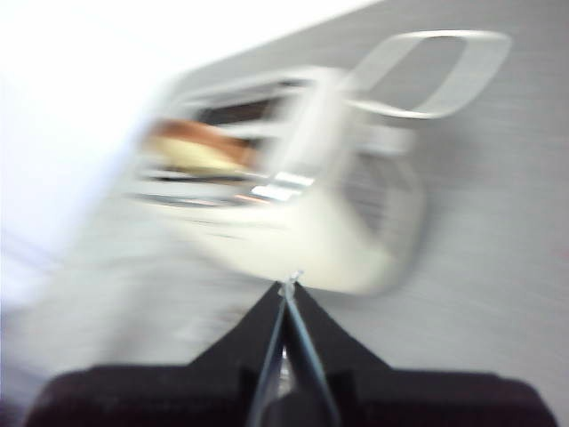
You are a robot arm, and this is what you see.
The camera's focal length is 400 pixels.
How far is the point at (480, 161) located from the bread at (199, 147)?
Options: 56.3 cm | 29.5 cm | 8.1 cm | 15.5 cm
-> 29.5 cm
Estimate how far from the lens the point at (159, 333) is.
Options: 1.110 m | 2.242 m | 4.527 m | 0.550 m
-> 0.550 m
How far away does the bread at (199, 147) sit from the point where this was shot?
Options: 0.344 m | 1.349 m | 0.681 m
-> 0.344 m
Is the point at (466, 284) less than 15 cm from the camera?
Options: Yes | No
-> No
